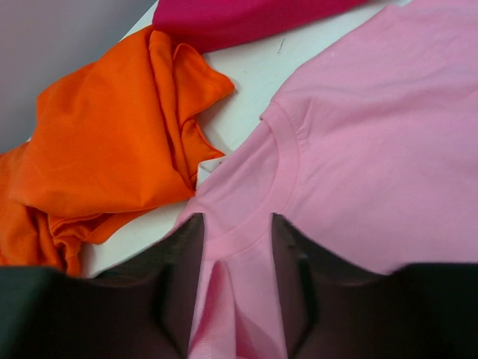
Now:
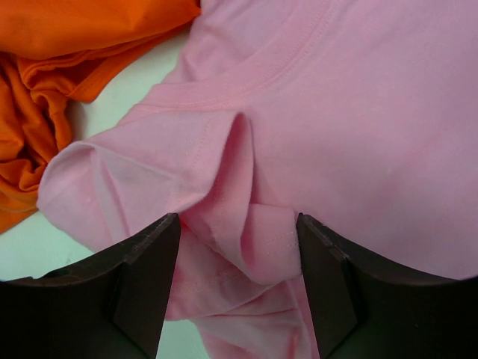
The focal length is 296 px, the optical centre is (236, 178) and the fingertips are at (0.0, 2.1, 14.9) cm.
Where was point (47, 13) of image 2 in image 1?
[81, 190]
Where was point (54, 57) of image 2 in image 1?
[78, 217]
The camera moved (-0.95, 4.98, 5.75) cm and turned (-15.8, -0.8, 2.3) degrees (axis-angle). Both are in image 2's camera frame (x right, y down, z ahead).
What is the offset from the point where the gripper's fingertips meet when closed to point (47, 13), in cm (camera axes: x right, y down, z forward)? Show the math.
In image 1: (81, 190)
Lens distortion: small
Corrected for the turn = (81, 190) rotated by (15.8, 0.8, -2.3) degrees = (82, 114)
Disparity in y = 114 - 13 = 101 px
Pixels from centre = 114 - 178 = -64 px
Depth = (focal length * move down - pixels from centre * move ahead) / disparity = (296 * 4.98 - (-64) * 5.75) / 101 = (1474.08 - (-368)) / 101 = 1842.08 / 101 = 18.2 cm
Right of the camera: about -11.8 cm
Down from the camera: about -10.3 cm
Offset = (right, down, depth) - fingertips = (-11.8, -10.3, 18.2) - (0.0, 2.1, 14.9) = (-11.8, -12.4, 3.3) cm
Between the fingers? no
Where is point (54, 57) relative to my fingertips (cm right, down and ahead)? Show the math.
In image 1: (78, 217)
Lens distortion: small
Corrected for the turn = (78, 217) rotated by (15.8, 0.8, -2.3) degrees = (83, 141)
Disparity in y = 141 - 57 = 84 px
Pixels from centre = 141 - 178 = -37 px
Depth = (focal length * move down - pixels from centre * move ahead) / disparity = (296 * 4.98 - (-37) * 5.75) / 84 = (1474.08 - (-212.75)) / 84 = 1686.83 / 84 = 20.1 cm
Right of the camera: about -12.6 cm
Down from the camera: about -8.3 cm
Offset = (right, down, depth) - fingertips = (-12.6, -8.3, 20.1) - (0.0, 2.1, 14.9) = (-12.6, -10.4, 5.2) cm
Between the fingers? no
